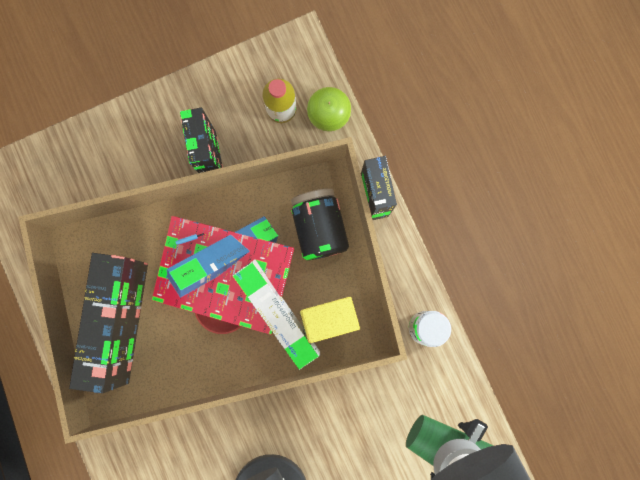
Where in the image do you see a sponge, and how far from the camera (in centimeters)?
(329, 320), 130.7 centimeters

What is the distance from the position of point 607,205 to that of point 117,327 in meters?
1.64

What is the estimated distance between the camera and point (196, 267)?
1.33 m

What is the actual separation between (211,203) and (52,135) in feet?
1.10

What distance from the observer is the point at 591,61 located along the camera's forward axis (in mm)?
2371

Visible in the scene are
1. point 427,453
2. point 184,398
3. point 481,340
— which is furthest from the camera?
point 481,340

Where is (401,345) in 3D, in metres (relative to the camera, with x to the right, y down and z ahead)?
(0.140, 0.181, 1.293)

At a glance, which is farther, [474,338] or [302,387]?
[474,338]

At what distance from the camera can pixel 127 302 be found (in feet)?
4.30

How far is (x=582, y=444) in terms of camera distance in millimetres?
2259

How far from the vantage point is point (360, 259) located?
142.4cm

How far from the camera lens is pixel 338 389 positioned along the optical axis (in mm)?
1404

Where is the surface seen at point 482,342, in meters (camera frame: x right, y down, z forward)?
(0.494, 0.312, 2.289)

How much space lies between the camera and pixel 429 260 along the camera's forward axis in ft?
4.68

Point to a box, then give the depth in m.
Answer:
(200, 140), 1.272 m

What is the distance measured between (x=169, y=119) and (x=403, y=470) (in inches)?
31.40

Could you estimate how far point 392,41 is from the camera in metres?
2.38

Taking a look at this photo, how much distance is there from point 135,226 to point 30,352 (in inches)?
42.23

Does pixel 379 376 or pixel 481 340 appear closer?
pixel 379 376
